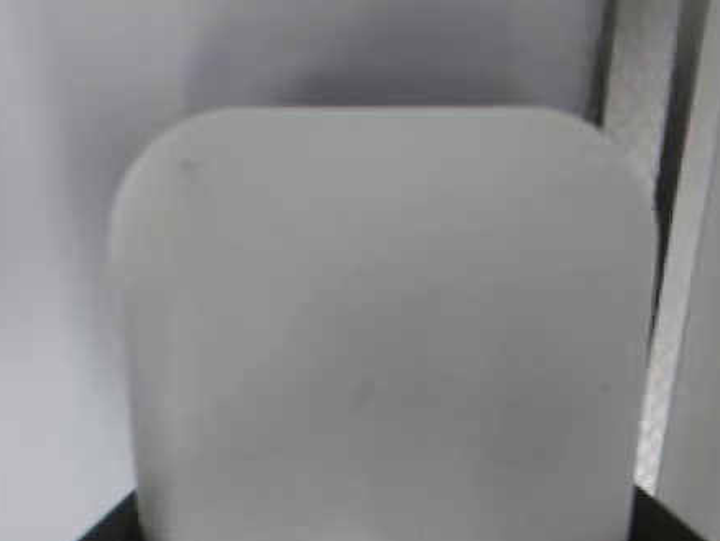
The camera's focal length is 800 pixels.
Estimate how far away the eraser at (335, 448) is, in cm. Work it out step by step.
Actual size ≈ 6.0 cm
Edges: (135, 448), (633, 448)
Size in pixels = 633 − 135 = 498 px
Depth = focal length × actual size / size in pixels = 800 × 6.0 / 498 = 9.6 cm
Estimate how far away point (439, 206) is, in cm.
8.8
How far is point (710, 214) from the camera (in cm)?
14.1
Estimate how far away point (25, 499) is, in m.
0.16
